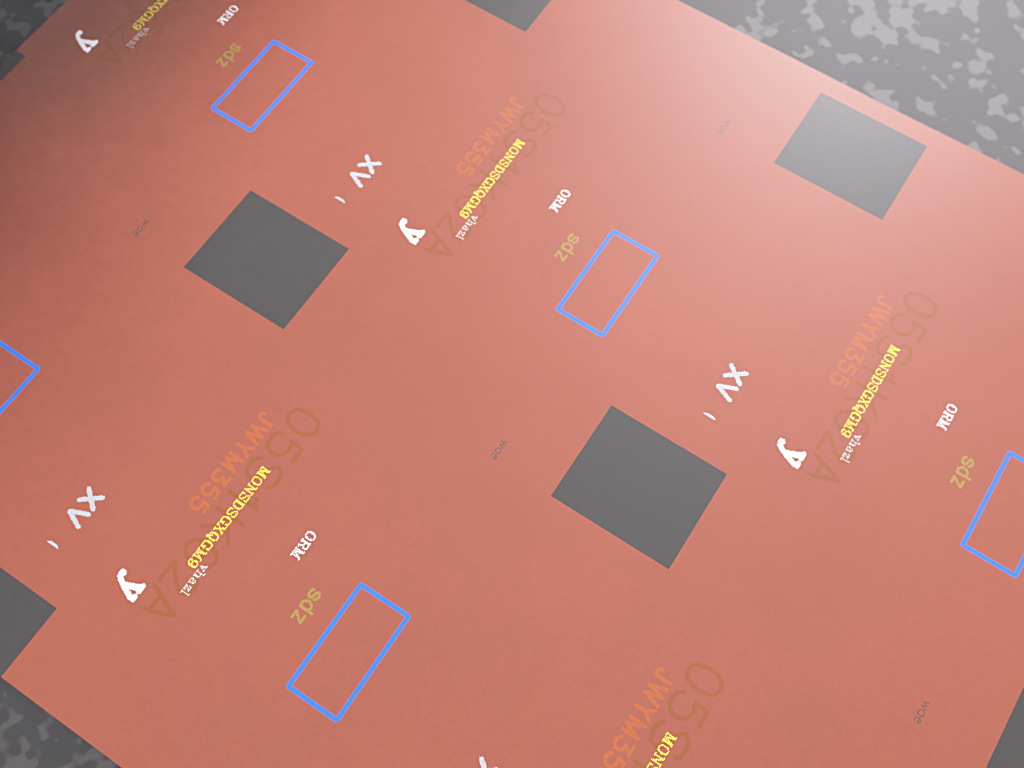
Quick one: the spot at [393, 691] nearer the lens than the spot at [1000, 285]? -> yes
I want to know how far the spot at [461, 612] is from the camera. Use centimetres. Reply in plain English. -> Roughly 17.9 cm from the viewpoint.
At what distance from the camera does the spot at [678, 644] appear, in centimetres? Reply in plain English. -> Somewhere near 17.8 cm.
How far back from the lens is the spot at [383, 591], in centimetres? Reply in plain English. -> The spot at [383, 591] sits about 18.0 cm away.
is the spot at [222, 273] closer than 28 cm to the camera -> yes
